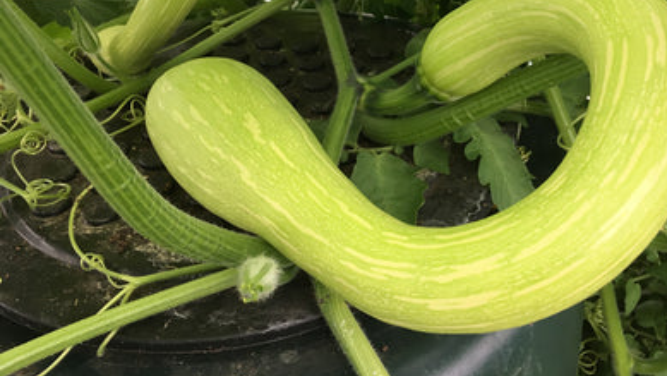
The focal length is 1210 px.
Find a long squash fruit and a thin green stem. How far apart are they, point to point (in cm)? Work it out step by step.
Long squash fruit: at (506, 244), depth ~ 75.6 cm
Thin green stem: at (472, 103), depth ~ 91.4 cm
Gap across the image ~ 9.0 cm
Depth gap = 91.4 - 75.6 = 15.8 cm
Straight-line distance = sqrt(gap across the image**2 + depth gap**2) = sqrt(9.0**2 + 15.8**2) = 18.2 cm
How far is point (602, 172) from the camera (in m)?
0.743
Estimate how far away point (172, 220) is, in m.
0.796
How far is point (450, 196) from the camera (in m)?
0.965
